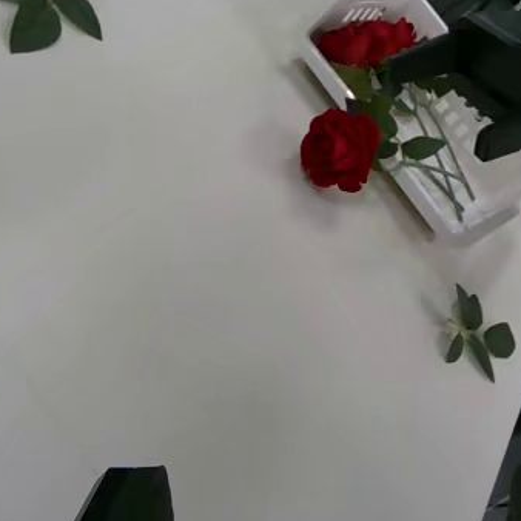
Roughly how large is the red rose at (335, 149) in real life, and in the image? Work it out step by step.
True size ≈ 8.3 cm
Edges: (301, 143), (375, 156)
Size in pixels = √((375 − 301)² + (156 − 143)²) = 75 px
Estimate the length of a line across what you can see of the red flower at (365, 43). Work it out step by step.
True size ≈ 6.4 cm
Edges: (364, 22), (368, 67)
Size in pixels = √((368 − 364)² + (67 − 22)²) = 45 px
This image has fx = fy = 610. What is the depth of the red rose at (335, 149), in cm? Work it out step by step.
Distance from the camera = focal length × true size ÷ size in pixels = 610 × 8.3 ÷ 75 = 67.5 cm
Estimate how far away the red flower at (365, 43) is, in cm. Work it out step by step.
Distance from the camera = focal length × true size ÷ size in pixels = 610 × 6.4 ÷ 45 = 86.8 cm
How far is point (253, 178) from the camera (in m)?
0.622
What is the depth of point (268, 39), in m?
0.797
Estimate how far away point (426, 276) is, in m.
0.728
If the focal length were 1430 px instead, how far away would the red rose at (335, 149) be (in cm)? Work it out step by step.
Distance from the camera = focal length × true size ÷ size in pixels = 1430 × 8.3 ÷ 75 = 158.3 cm
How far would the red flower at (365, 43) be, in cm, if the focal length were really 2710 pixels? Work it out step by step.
Distance from the camera = focal length × true size ÷ size in pixels = 2710 × 6.4 ÷ 45 = 385.4 cm
